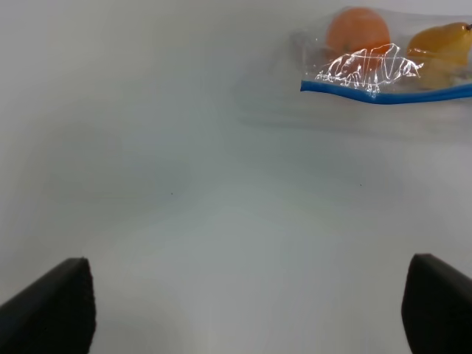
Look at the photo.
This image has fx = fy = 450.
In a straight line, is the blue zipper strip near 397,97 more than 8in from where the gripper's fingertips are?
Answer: Yes.
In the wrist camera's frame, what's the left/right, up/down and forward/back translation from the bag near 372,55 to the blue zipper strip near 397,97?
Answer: Right: 1.2in, down: 1.7in, forward: 0.4in.
